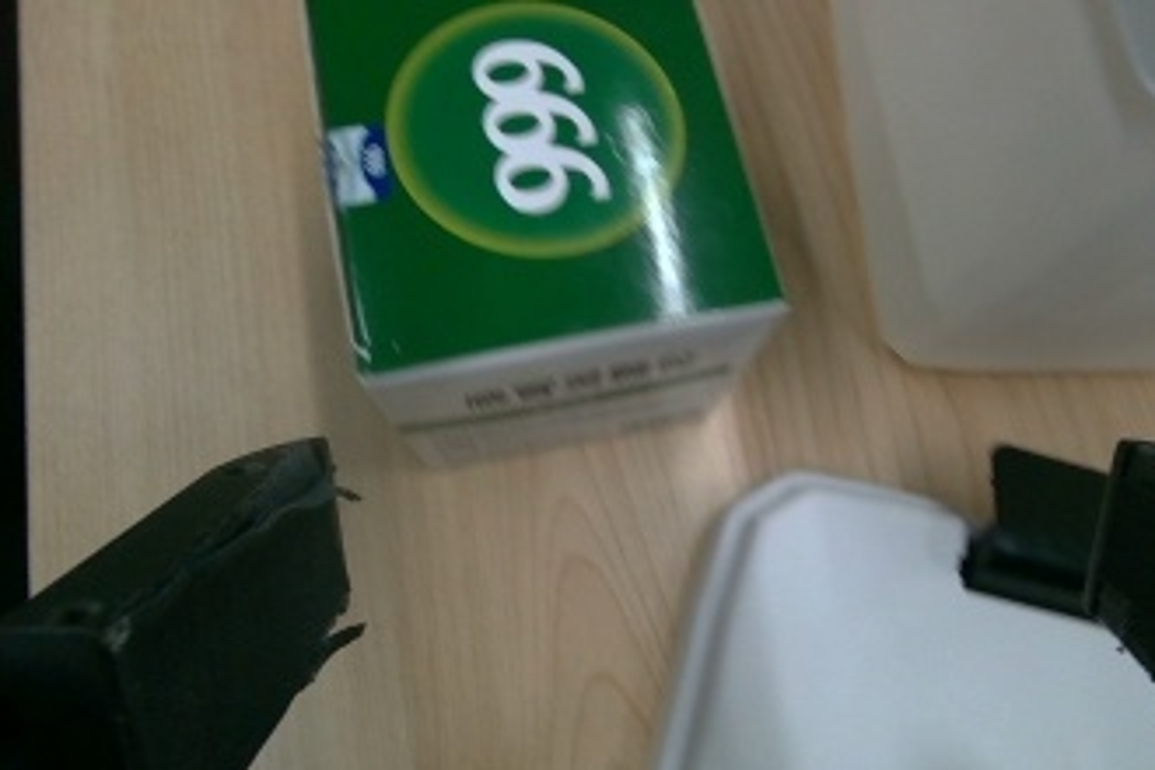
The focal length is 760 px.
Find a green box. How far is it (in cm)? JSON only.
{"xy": [565, 295], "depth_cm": 13.3}
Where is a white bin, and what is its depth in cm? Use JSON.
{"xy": [1114, 225], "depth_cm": 15.5}
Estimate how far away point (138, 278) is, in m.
0.201
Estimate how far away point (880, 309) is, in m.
0.221
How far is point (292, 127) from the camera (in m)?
0.218
